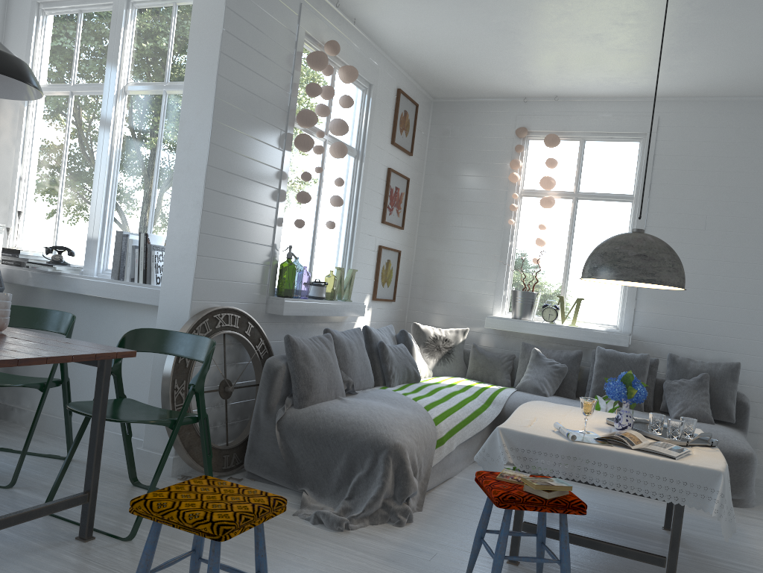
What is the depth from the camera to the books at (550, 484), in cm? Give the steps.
Edge pixels: (524, 483), (572, 484)
Real size across the view ≈ 21.8 cm
Size in pixels = √((572 - 524)² + (484 - 483)²) = 48 px
Focal length ≈ 660 px
Depth = focal length · real size / size in pixels = 660 · 21.8 / 48 = 299.8 cm
